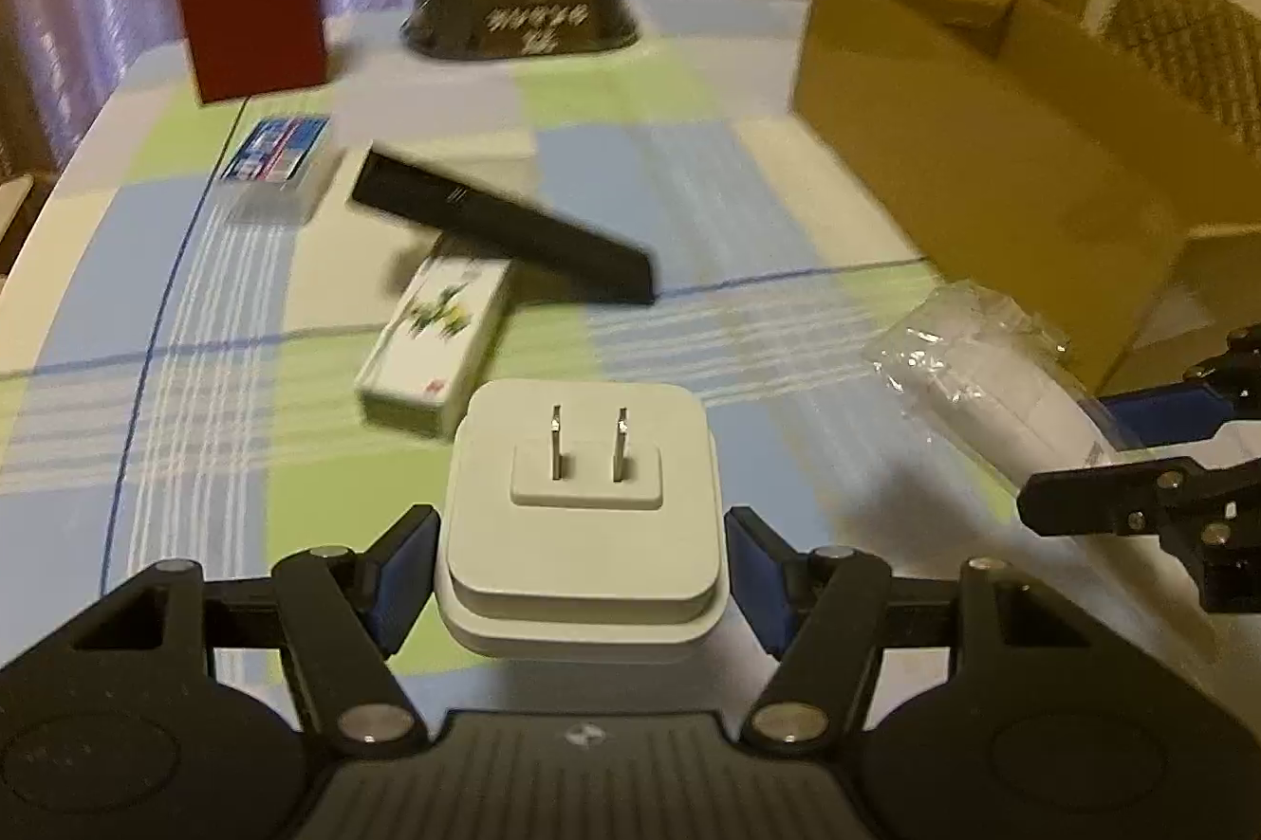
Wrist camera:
> If this photo were printed on thin paper and viewed from the front, which side would the cardboard box seen at (1046,173) be on, left or right?
right
> Should the camera swing left or right to bring the cardboard box seen at (1046,173) toward the centre of the view?
right
